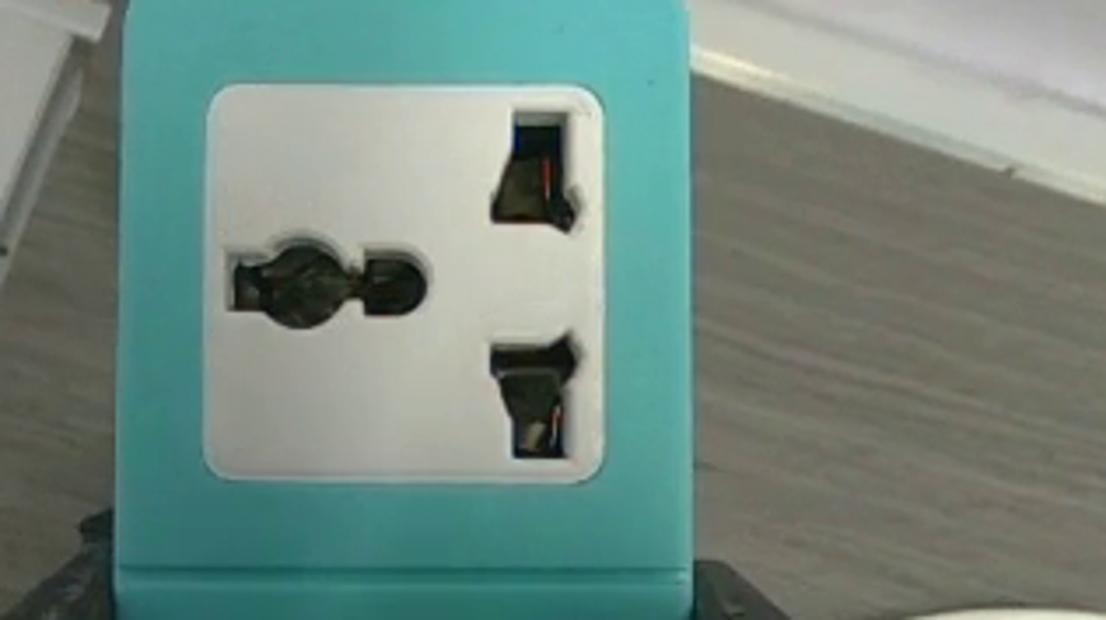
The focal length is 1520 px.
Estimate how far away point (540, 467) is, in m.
0.128
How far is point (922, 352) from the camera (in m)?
0.360
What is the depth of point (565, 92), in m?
0.130
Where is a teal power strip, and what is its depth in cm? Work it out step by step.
Position in the image: (407, 85)
Opposite edges: (115, 583), (689, 586)
Span in the image = sqrt((689 - 115)^2 + (586 - 583)^2) = 574 px
True span ≈ 4.8 cm
Depth = focal length * true span / span in the image = 1520 * 4.8 / 574 = 12.7 cm
